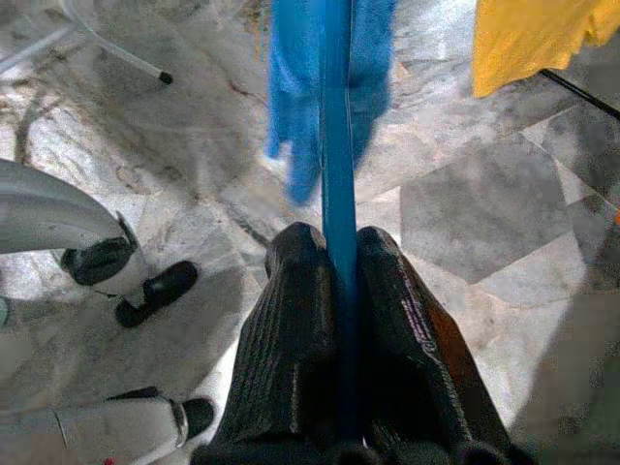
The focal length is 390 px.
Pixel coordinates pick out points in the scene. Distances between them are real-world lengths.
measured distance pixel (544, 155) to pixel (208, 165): 87.8 centimetres
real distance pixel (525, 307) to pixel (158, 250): 82.9 centimetres
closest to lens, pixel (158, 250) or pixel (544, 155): pixel (158, 250)
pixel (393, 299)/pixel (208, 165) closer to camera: pixel (393, 299)
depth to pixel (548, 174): 101.6 centimetres
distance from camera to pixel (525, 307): 87.5 centimetres
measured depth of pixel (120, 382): 76.5 centimetres
